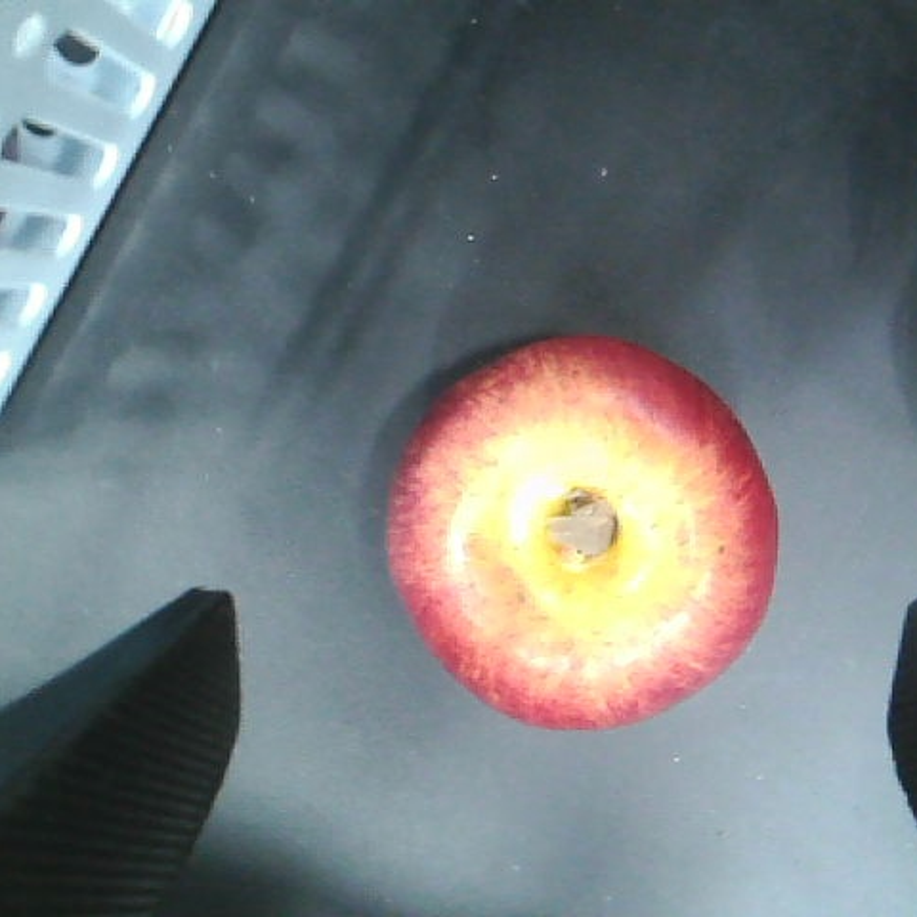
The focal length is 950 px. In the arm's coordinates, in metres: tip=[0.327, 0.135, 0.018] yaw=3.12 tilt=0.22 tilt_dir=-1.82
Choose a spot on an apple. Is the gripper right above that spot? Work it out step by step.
Apple: at (583, 520)
Spot straight below the gripper: (566, 551)
Gap right in the image ≈ 0.003 m
Gap up in the image ≈ 0.005 m
Image right, in the arm's axes = (cos(yaw), sin(yaw)) = (cos(3.12), sin(3.12)) = (-1.000, 0.022)
Image up, in the arm's axes = (-sin(yaw), cos(yaw)) = (-0.022, -1.000)
Move = gap right · image right + gap up · image up = 0.003 · (-1.000, 0.022) + 0.005 · (-0.022, -1.000) = (-0.003, -0.005) m
New position = tip + move = (0.327, 0.135) + (-0.003, -0.005) = (0.324, 0.130) m
Length of the move = √((-0.003)² + (-0.005)²) = 0.006 m
Lined up (within 0.02 m)? 0.006 < 0.02, so yes
